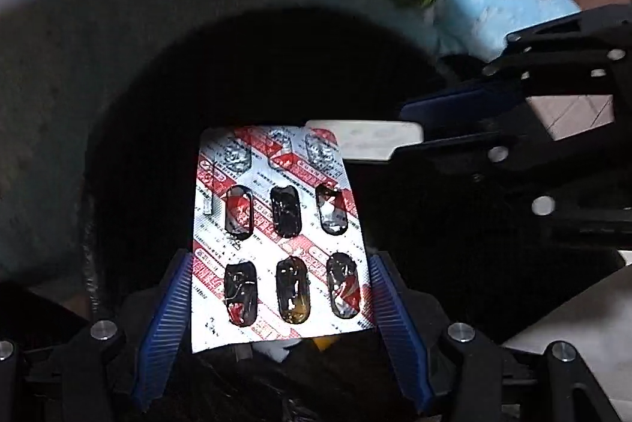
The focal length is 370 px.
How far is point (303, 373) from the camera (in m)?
0.252
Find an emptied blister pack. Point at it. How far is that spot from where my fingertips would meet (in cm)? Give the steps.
Where the fingertips would meet: at (281, 264), depth: about 13.1 cm
Emptied blister pack: at (277, 238), depth: about 12.2 cm
Forward = object depth - fingertip depth = 12.2 - 13.1 = -0.9 cm
Right of the fingertips: about -0.1 cm
Down from the fingertips: about -1.1 cm
Distance = sqrt(forward^2 + right^2 + down^2) = sqrt((-0.9)^2 + (-0.1)^2 + (-1.1)^2) = 1.4 cm
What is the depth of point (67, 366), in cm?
5.9
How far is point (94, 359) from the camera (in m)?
0.062
